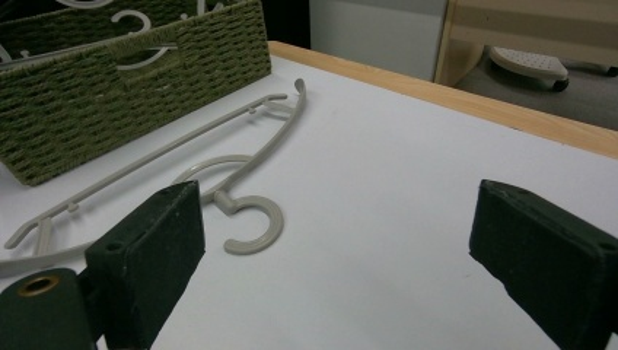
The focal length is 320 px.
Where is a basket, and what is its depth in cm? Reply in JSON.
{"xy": [80, 105], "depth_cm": 36.3}
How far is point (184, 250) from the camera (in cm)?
8.2
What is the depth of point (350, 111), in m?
0.432
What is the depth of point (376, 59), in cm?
157.8
